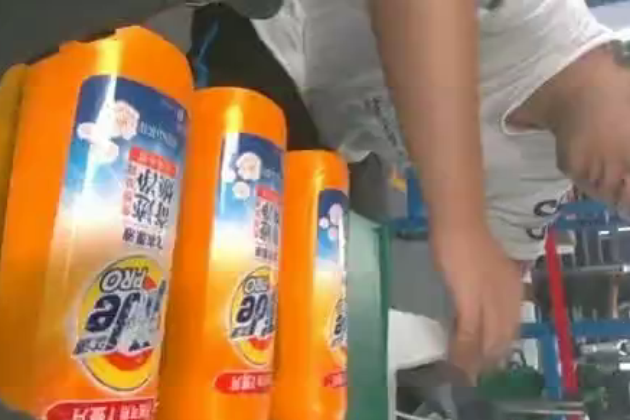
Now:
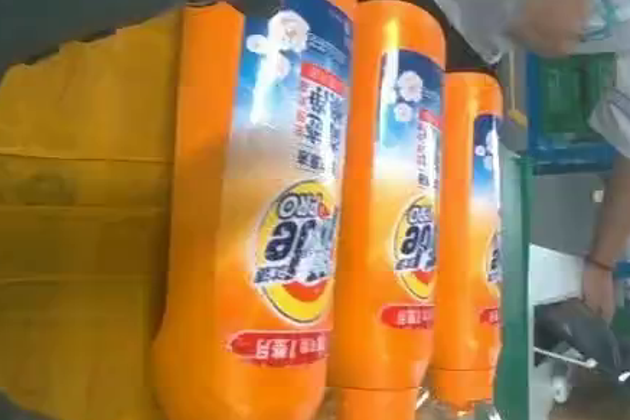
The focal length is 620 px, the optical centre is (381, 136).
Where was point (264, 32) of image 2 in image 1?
[95, 120]
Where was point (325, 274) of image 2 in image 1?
[149, 344]
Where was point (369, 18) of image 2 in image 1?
[207, 104]
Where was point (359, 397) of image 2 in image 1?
out of view
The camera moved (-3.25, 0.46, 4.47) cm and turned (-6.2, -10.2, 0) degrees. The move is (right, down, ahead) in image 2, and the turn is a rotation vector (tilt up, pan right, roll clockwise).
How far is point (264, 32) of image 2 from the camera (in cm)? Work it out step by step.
Match in image 1: (95, 120)
Lens distortion: small
With the camera's turn undone = (95, 120) rotated by (6.2, 10.2, 0) degrees = (218, 55)
Parallax in x = 218 - 264 = -46 px
Pixels from centre = 218 - 381 = -163 px
Depth = (focal length * move right - pixels from centre * move ahead) / parallax = (620 * (-3.25) - (-163) * 4.47) / (-46) = (-2015 - (-728.61)) / (-46) = -1286.39 / (-46) = 28.0 cm
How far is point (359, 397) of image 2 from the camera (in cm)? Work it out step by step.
Match in image 1: out of view, so can't triangulate
Depth ~ 35.3 cm
